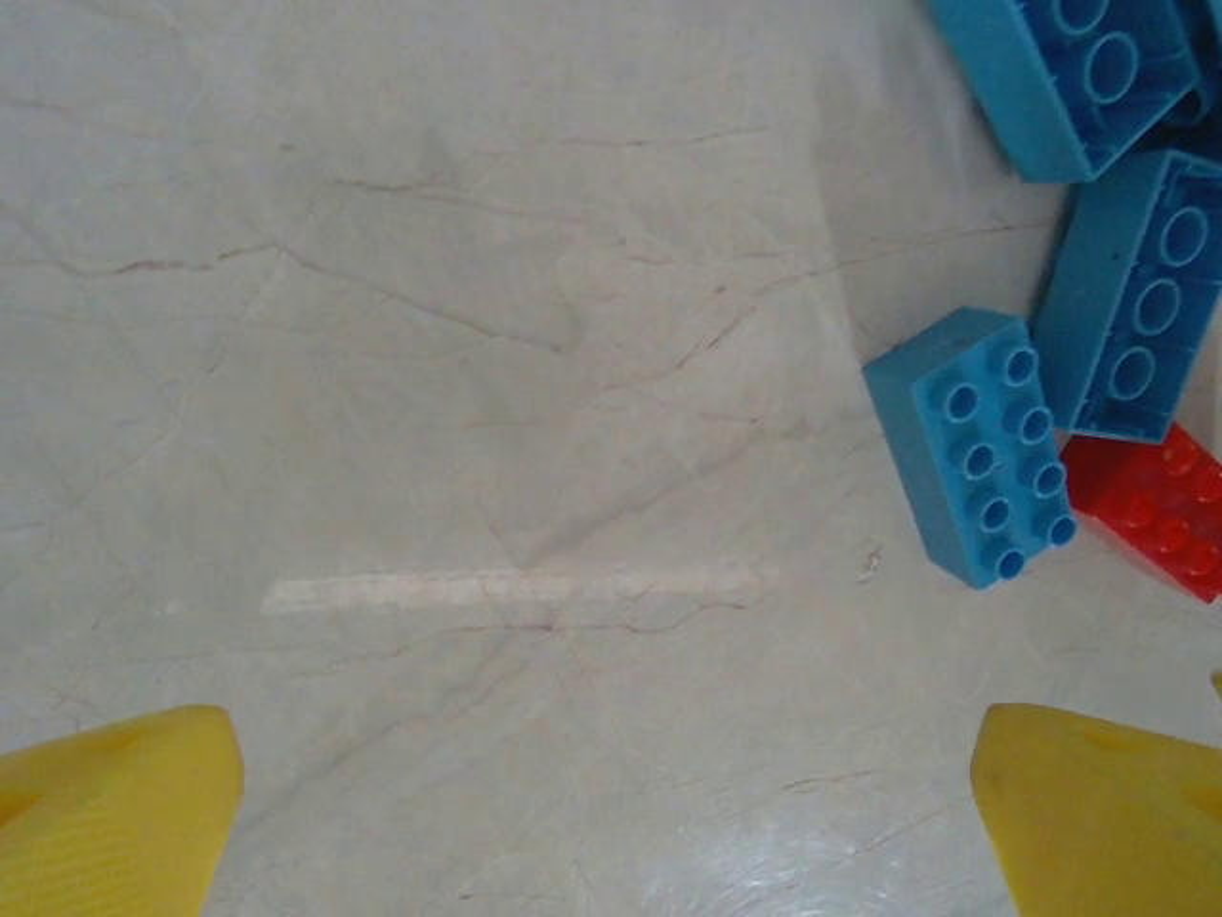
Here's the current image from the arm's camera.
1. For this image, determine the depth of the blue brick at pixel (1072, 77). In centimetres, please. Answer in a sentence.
The depth of the blue brick at pixel (1072, 77) is 15.1 cm.
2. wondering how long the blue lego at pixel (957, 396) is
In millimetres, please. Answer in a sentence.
In the real world, the longest dimension of the blue lego at pixel (957, 396) is about 65 mm.
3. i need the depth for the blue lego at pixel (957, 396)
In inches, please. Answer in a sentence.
The distance between the lens and the blue lego at pixel (957, 396) is 6.6 in.
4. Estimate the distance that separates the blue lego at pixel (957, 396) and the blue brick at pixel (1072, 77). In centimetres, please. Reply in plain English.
Straight-line distance, the blue lego at pixel (957, 396) to the blue brick at pixel (1072, 77): 6.8 cm.
